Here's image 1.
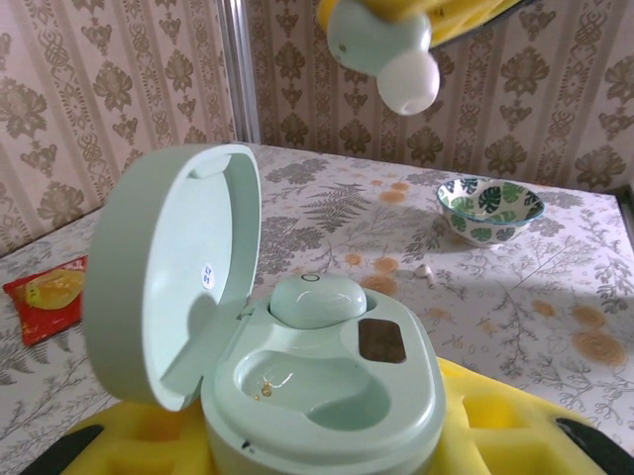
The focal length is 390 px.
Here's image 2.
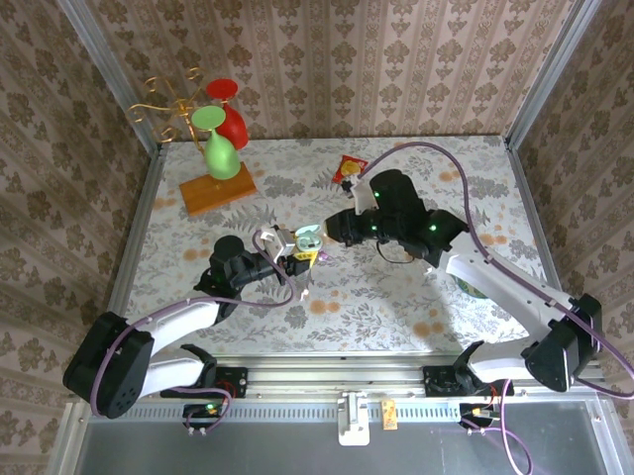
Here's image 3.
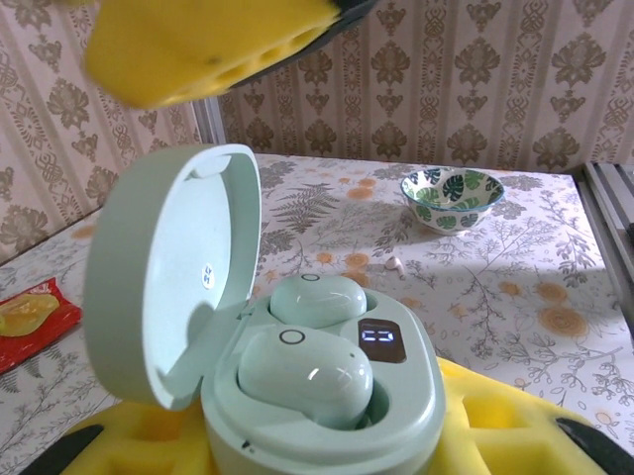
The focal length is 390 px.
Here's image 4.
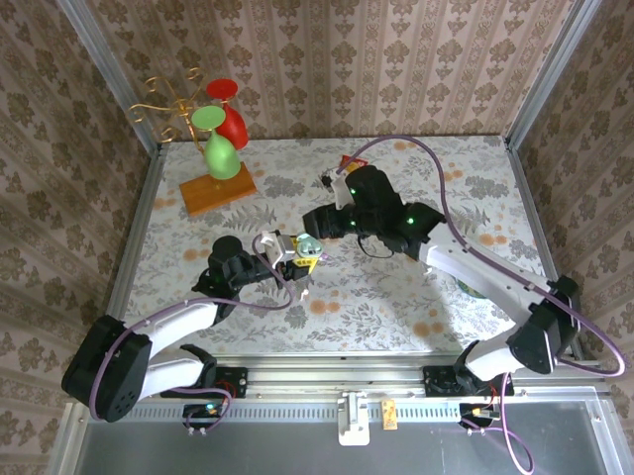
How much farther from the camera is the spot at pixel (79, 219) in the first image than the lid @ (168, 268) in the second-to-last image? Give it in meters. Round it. 0.51 m
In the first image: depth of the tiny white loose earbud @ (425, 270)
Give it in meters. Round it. Roughly 0.43 m
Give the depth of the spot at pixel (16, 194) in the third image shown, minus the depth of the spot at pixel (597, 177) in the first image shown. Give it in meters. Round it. -0.10 m
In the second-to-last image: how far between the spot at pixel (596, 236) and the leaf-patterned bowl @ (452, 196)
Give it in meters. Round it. Roughly 0.17 m
